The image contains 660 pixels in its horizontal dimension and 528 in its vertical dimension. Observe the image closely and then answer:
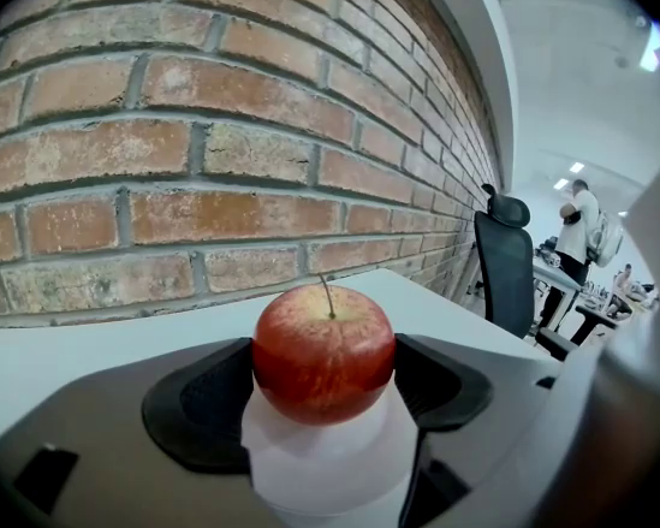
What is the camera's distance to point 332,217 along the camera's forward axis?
0.232 metres

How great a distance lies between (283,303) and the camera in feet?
0.253

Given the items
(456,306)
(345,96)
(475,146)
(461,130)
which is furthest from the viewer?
(475,146)

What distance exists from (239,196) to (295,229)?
72 millimetres

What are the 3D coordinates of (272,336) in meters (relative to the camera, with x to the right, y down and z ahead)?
(-0.022, 0.028, 0.065)

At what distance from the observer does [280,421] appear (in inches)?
3.92

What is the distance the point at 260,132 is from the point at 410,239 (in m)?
0.368

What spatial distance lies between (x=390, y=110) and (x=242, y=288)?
327 mm

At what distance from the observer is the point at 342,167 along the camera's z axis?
0.693ft

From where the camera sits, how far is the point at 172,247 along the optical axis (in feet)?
0.426

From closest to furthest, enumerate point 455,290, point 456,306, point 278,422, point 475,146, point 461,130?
1. point 278,422
2. point 456,306
3. point 461,130
4. point 475,146
5. point 455,290

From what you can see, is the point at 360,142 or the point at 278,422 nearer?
the point at 278,422

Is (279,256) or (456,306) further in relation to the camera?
(456,306)

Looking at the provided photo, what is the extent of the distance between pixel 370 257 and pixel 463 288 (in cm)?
132.9

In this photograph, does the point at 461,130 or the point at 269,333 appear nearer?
the point at 269,333

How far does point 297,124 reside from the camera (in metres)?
0.156

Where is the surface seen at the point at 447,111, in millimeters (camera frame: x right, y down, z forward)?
(302, -384, 325)

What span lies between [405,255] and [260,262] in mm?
337

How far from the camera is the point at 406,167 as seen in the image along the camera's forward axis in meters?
0.295

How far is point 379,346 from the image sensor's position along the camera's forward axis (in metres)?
0.067

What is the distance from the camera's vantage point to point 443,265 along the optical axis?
0.679m

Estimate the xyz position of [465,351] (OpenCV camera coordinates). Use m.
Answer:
(0.048, 0.031, 0.052)

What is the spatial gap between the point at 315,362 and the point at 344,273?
0.772 feet
